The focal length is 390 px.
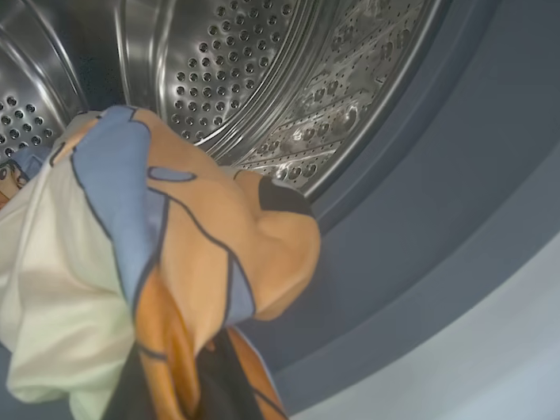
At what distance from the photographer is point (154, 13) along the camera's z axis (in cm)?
35.3

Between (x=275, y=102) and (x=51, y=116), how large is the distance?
22.6cm

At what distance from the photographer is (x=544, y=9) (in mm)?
106

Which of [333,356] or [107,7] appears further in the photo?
[107,7]

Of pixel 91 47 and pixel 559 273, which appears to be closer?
pixel 559 273

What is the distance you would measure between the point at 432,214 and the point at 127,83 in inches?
12.85

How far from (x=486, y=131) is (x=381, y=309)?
0.181 ft

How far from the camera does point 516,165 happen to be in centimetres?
10.7

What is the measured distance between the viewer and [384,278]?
0.416 feet

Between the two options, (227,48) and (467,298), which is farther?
(227,48)

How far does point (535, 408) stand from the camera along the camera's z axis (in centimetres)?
15.2

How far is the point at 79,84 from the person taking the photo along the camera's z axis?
1.151 ft

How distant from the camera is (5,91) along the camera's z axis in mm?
340

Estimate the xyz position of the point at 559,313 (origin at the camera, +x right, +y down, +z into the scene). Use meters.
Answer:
(0.088, 0.033, 0.137)

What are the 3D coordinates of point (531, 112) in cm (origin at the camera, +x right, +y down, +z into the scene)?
(5.9, -2.2, 10.7)

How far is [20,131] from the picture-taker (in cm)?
35.5

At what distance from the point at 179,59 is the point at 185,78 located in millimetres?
19

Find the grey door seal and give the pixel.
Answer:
(440,192)
